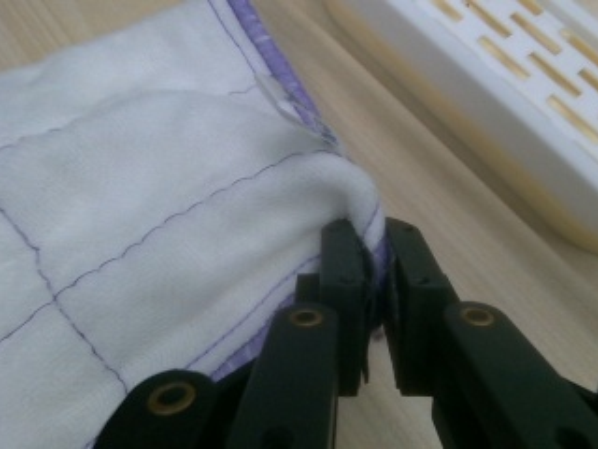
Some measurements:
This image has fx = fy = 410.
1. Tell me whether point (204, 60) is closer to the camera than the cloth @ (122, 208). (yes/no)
No.
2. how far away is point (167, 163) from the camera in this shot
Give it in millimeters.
105 millimeters.
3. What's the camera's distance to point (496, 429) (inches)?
1.9 inches.
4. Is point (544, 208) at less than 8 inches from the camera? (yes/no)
Yes.
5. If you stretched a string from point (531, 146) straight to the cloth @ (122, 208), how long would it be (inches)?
4.4 inches.
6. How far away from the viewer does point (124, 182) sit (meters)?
0.103 meters.
